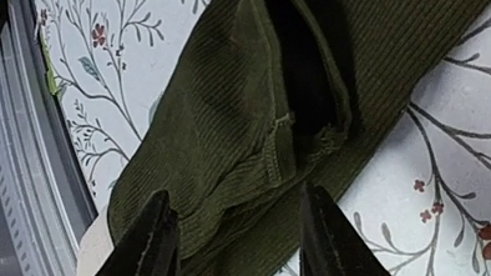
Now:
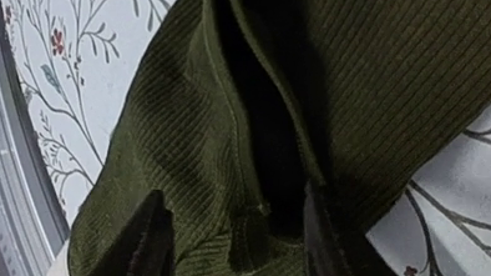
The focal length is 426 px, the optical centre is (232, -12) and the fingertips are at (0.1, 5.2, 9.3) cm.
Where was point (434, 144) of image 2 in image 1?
[428, 58]
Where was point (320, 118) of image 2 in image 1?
[344, 51]
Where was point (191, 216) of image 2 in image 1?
[231, 141]
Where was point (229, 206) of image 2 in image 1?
[262, 127]
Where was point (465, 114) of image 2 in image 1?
[450, 34]
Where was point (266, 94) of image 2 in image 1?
[301, 38]
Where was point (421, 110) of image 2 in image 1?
[418, 33]
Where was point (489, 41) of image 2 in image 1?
out of view
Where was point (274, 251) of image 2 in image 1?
[298, 162]
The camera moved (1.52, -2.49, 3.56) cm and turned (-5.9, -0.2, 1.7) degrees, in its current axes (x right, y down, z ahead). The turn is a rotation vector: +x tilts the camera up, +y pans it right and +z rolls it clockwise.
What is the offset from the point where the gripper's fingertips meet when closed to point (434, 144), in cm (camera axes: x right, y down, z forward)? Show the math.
In image 1: (428, 58)
Lens distortion: too large to triangulate
Estimated depth ≈ 8.1 cm
Right of the camera ≈ 4.4 cm
Down from the camera ≈ 3.4 cm
Offset = (right, down, depth) - fingertips = (4.4, 3.4, 8.1) - (0.1, 5.2, 9.3) = (4.3, -1.8, -1.2) cm
Between the fingers? no
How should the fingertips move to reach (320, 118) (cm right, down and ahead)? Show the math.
In image 1: (344, 51)
Lens distortion: small
With the camera's turn undone = (344, 51) rotated by (5.9, 0.2, -1.7) degrees = (346, 3)
Parallax in y = 3 - 118 = -115 px
Pixels from centre = 3 - (-12) = 15 px
Depth = (focal length · move down - pixels from centre · move ahead) / parallax = (426 · (-2.49) - 15 · 3.56) / (-115) = (-1060.74 - 53.4) / (-115) = -1114.14 / (-115) = 9.7 cm
Right of the camera ≈ 2.1 cm
Down from the camera ≈ 3.1 cm
Offset = (right, down, depth) - fingertips = (2.1, 3.1, 9.7) - (0.1, 5.2, 9.3) = (2.0, -2.1, 0.4) cm
Between the fingers? maybe
